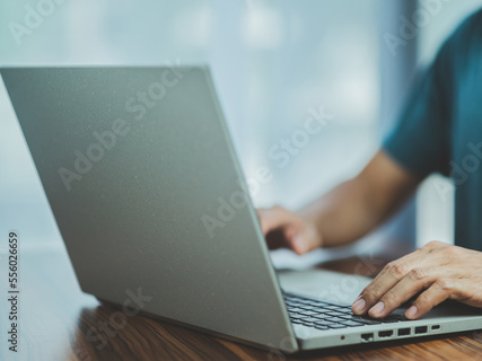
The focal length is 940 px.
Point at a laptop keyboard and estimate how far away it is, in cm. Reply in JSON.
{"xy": [329, 314], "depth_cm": 94.3}
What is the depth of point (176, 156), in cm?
84.6
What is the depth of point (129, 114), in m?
0.867
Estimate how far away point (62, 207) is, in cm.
106.8
